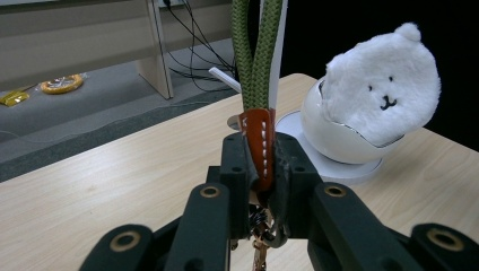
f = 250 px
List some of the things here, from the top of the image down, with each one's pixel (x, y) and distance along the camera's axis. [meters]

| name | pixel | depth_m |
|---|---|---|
| white plush toy | [386, 87] | 0.295 |
| yellow tape roll | [50, 87] | 1.720 |
| yellow plastic package | [18, 95] | 1.683 |
| white egg-shaped bowl | [340, 142] | 0.295 |

